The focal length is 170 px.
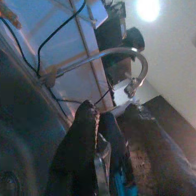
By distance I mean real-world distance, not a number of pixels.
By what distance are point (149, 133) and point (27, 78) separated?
460 millimetres

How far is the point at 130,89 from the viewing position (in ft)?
1.35

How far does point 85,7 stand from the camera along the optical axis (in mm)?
448

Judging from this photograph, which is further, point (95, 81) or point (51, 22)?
point (95, 81)

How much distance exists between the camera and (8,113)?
0.49 m

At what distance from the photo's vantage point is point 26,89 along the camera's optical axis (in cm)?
48.1

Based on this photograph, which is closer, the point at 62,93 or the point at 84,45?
the point at 84,45

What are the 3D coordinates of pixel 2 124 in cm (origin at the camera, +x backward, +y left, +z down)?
(-49.9, 29.3, 8.1)

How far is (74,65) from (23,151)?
13.69 inches

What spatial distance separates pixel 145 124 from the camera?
0.241 ft

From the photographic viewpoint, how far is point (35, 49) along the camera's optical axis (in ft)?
1.66

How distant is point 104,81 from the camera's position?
71.5 centimetres

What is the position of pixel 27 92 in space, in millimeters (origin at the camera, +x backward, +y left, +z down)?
(-489, 212, -15)

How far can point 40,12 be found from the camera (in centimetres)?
43.9

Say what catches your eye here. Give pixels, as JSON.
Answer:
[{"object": "metal handle", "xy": [101, 161]}]

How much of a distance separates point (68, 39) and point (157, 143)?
50.9 cm

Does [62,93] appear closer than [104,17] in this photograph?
No

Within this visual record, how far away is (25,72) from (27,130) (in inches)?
8.43
